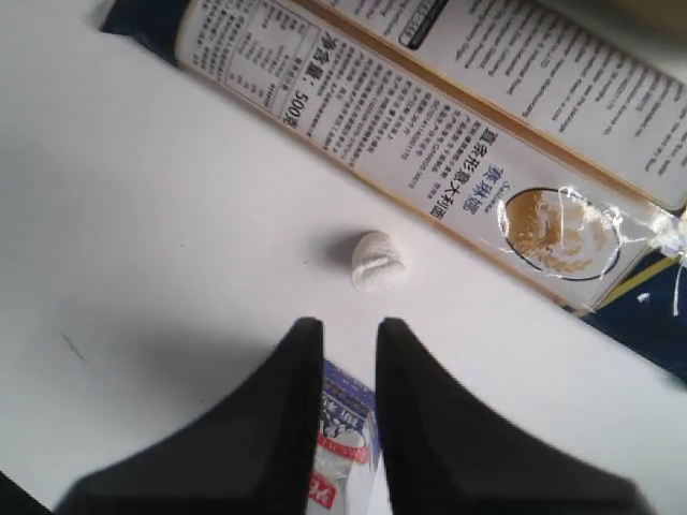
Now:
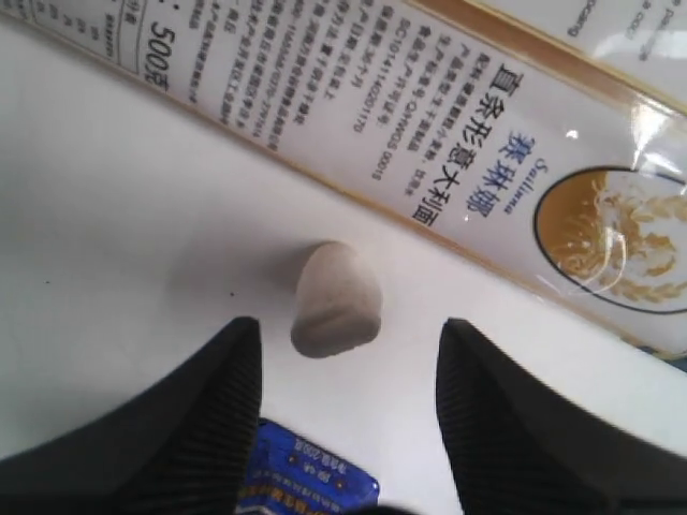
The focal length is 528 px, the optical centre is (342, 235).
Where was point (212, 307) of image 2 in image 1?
[293, 270]
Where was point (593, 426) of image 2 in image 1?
on the gripper
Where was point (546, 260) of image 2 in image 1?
[508, 243]
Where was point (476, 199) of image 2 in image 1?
[468, 202]
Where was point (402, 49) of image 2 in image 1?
[433, 116]
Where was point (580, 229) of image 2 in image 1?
[527, 224]
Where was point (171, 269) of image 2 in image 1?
[270, 243]
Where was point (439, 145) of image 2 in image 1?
[449, 169]
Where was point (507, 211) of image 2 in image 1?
[486, 211]
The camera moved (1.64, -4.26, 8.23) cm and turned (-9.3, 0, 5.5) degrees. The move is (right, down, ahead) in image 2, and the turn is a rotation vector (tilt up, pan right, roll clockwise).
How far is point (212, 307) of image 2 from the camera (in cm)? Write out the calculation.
Match in image 1: (293, 270)
Lens distortion: small
Corrected for the turn = (293, 270) rotated by (9.3, 0, -5.5) degrees = (292, 189)
Disparity in y = 189 - 307 = -118 px
Pixels from centre = 189 - 235 = -46 px
Depth = (focal length * move down - pixels from centre * move ahead) / disparity = (528 * (-4.26) - (-46) * 8.23) / (-118) = (-2249.28 - (-378.58)) / (-118) = -1870.7 / (-118) = 15.9 cm
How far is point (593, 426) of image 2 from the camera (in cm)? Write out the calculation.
Match in image 1: it moves with the camera, so can't triangulate
Estimated depth ~ 7.3 cm
